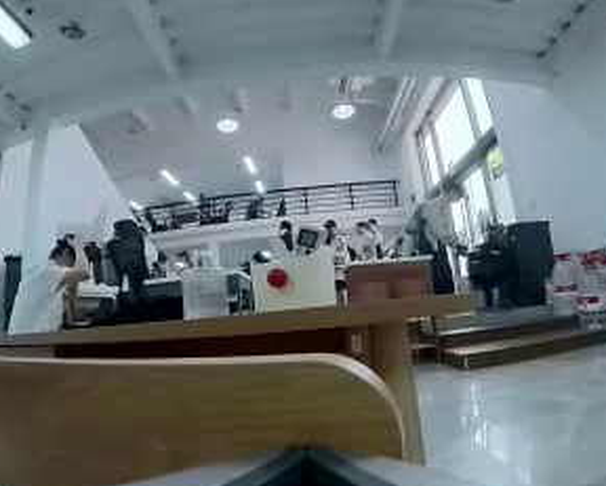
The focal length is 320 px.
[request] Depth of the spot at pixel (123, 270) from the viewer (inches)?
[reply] 108.4
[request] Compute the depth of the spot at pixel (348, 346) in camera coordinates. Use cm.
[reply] 24.5
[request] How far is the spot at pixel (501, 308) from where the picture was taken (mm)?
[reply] 3185
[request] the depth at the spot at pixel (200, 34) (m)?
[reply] 2.606
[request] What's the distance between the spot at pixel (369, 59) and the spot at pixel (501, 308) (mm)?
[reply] 2960
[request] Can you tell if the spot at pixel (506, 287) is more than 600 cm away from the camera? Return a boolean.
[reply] false
